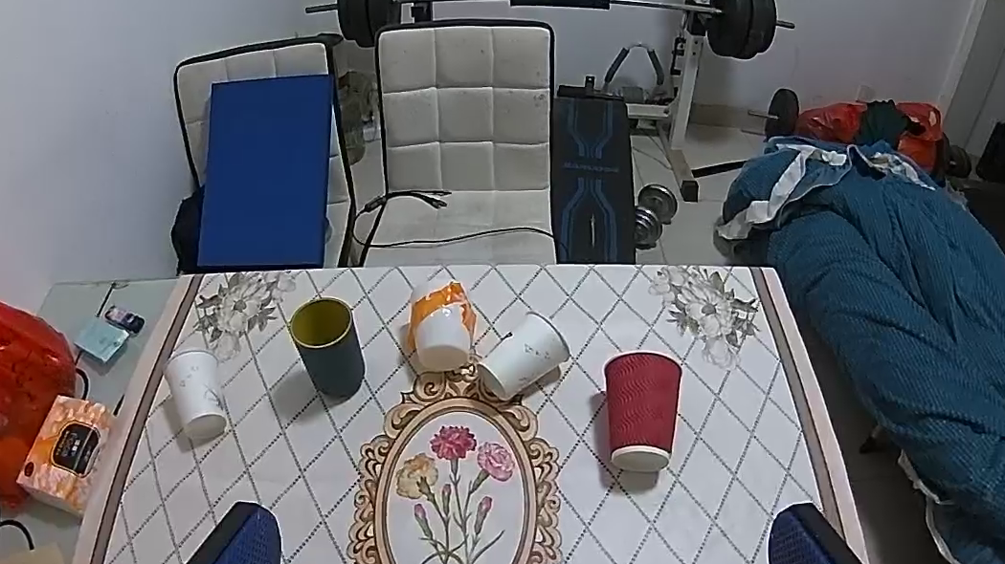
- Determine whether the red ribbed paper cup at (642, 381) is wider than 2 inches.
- Yes.
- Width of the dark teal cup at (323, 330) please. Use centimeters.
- Roughly 6.5 centimeters.
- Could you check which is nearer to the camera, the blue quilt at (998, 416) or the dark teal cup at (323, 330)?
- The dark teal cup.
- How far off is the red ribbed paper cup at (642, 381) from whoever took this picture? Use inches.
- Roughly 23.6 inches.
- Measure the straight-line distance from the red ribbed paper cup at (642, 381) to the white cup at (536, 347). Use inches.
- Roughly 4.8 inches.
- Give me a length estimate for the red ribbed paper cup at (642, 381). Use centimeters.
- Roughly 12.4 centimeters.
